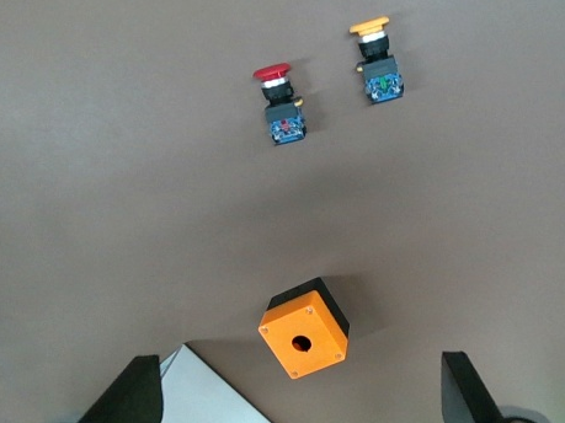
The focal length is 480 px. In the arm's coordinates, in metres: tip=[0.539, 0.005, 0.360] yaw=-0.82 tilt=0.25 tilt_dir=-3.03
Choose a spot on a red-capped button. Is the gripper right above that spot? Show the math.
Red-capped button: at (276, 70)
Spot straight below the gripper: (370, 139)
Error right in the image ~ -0.091 m
Error up in the image ~ 0.074 m
Image right, in the arm's axes = (cos(yaw), sin(yaw)) = (cos(-0.82), sin(-0.82)) = (0.682, -0.731)
Image up, in the arm's axes = (-sin(yaw), cos(yaw)) = (0.731, 0.682)
Move = error right * image right + error up * image up = -0.091 * (0.682, -0.731) + 0.074 * (0.731, 0.682) = (-0.008, 0.117) m
New position = tip + move = (0.539, 0.005) + (-0.008, 0.117) = (0.531, 0.122) m
Distance to move = sqrt((-0.008)**2 + 0.117**2) = 0.117 m
Lined up (within 0.02 m)? 0.117 >= 0.02, so no
